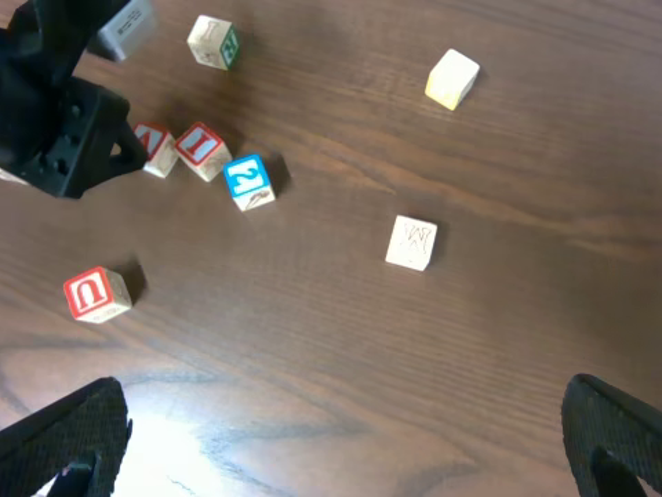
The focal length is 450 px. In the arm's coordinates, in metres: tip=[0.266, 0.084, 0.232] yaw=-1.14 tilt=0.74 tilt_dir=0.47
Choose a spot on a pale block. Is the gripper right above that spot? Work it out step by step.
Pale block: at (411, 247)
Going straight down, the gripper lands at: (349, 395)
Error right in the picture ≈ 0.045 m
Error up in the picture ≈ 0.103 m
Picture right, in the arm's axes = (cos(yaw), sin(yaw)) = (cos(-1.14), sin(-1.14)) = (0.418, -0.909)
Picture up, in the arm's axes = (-sin(yaw), cos(yaw)) = (0.909, 0.418)
Move = error right · picture right + error up · picture up = 0.045 · (0.418, -0.909) + 0.103 · (0.909, 0.418) = (0.112, 0.002) m
New position = tip + move = (0.266, 0.084) + (0.112, 0.002) = (0.378, 0.086) m
Distance to move = √(0.112² + 0.002²) = 0.112 m
Lined up (within 0.02 m)? 0.112 ≥ 0.02, so no
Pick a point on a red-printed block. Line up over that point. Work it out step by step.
Red-printed block: at (98, 297)
Going straight down, the gripper lands at: (349, 395)
Error right in the picture ≈ -0.180 m
Error up in the picture ≈ 0.065 m
Picture right, in the arm's axes = (cos(yaw), sin(yaw)) = (cos(-1.14), sin(-1.14)) = (0.418, -0.909)
Picture up, in the arm's axes = (-sin(yaw), cos(yaw)) = (0.909, 0.418)
Move = error right · picture right + error up · picture up = -0.180 · (0.418, -0.909) + 0.065 · (0.909, 0.418) = (-0.016, 0.191) m
New position = tip + move = (0.266, 0.084) + (-0.016, 0.191) = (0.250, 0.275) m
Distance to move = √((-0.016)² + 0.191²) = 0.192 m
Lined up before the move (within 0.02 m)? 0.192 ≥ 0.02, so no
